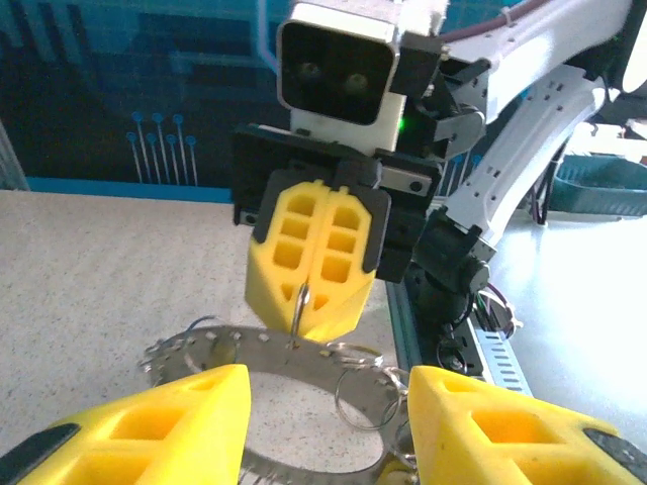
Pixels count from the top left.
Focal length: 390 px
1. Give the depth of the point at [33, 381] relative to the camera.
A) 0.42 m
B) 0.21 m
A) 0.42 m
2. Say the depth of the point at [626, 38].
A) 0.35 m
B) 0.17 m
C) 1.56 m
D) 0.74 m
A) 0.35 m
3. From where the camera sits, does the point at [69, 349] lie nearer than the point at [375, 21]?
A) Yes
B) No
B) No
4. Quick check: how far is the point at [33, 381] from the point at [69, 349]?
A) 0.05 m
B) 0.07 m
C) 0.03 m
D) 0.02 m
A) 0.05 m
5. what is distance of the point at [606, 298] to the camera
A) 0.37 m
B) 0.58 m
B) 0.58 m
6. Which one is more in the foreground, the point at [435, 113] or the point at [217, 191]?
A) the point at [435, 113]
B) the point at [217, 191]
A) the point at [435, 113]
